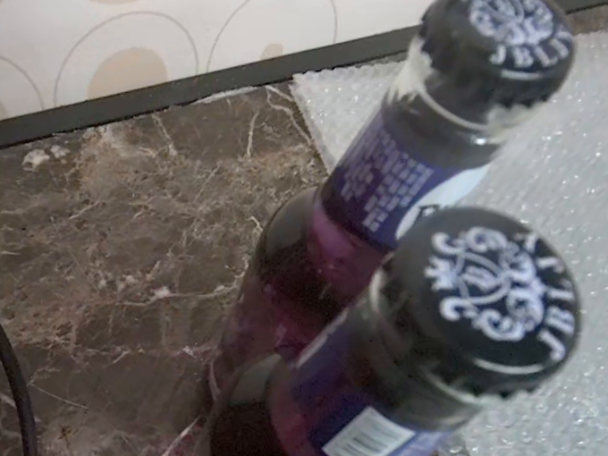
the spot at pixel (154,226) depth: 33 cm
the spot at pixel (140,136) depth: 36 cm
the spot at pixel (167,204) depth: 34 cm
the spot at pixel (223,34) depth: 42 cm
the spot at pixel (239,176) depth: 37 cm
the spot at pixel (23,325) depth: 28 cm
